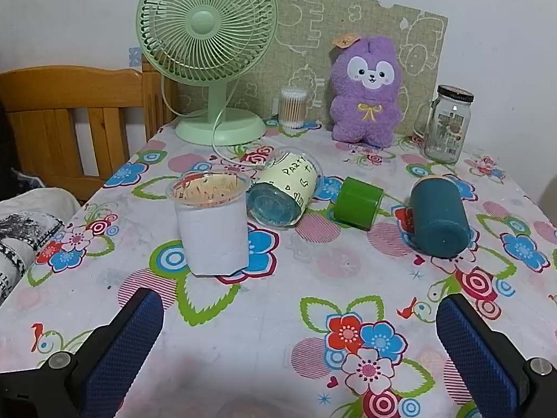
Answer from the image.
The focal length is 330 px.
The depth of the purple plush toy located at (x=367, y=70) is 57.6cm.
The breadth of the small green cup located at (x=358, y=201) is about 4.8cm.
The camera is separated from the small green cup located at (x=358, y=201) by 36.3cm.
